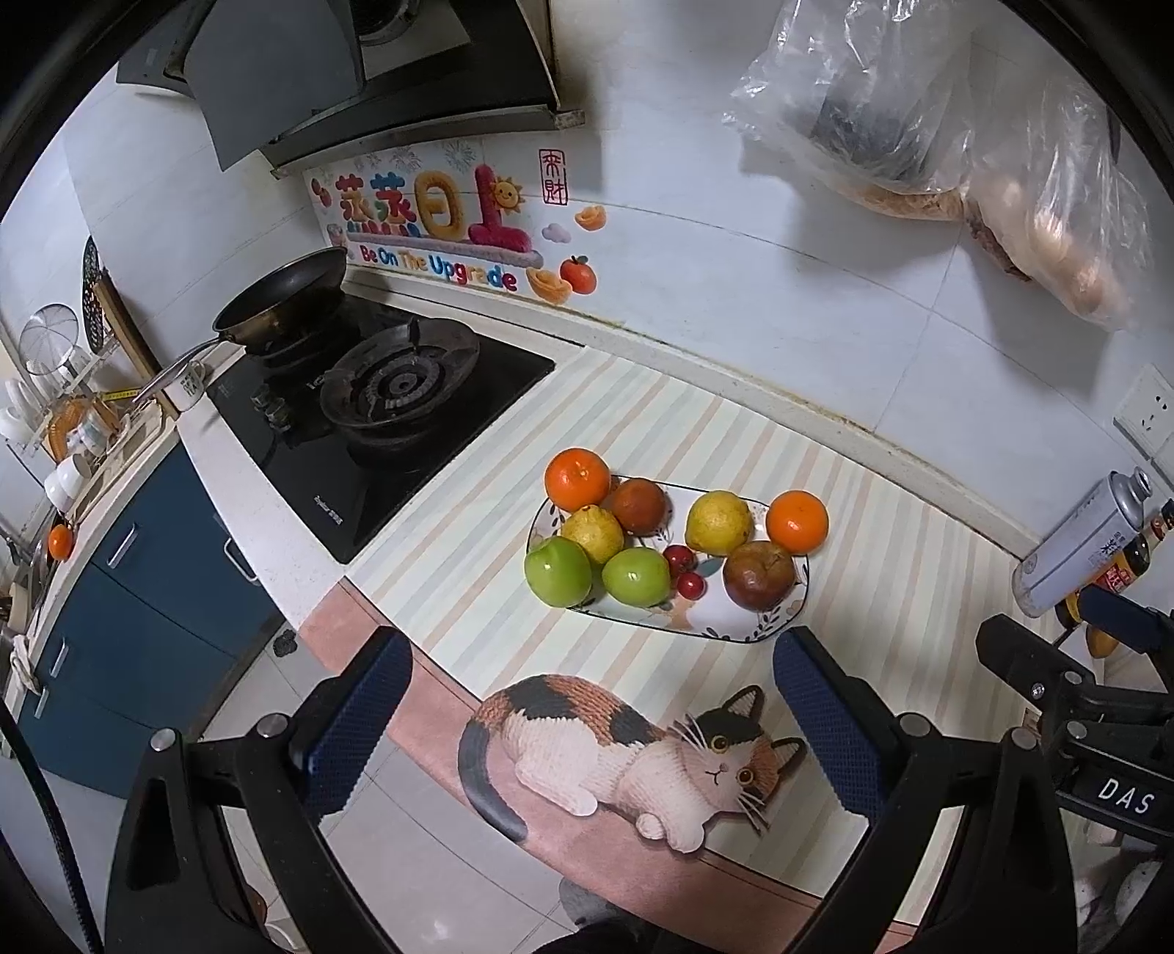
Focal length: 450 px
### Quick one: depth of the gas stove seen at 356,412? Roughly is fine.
57 centimeters

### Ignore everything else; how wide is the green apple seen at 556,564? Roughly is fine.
5 centimeters

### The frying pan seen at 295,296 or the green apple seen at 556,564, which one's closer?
the green apple

